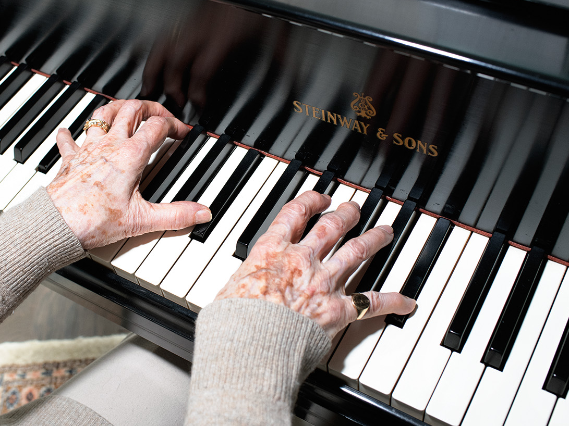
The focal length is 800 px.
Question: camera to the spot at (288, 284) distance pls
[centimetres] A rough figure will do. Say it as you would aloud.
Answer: fifty-five centimetres

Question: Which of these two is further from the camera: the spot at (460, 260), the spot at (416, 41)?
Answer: the spot at (460, 260)

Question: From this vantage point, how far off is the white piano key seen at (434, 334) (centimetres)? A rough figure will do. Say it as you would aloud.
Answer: fifty-eight centimetres

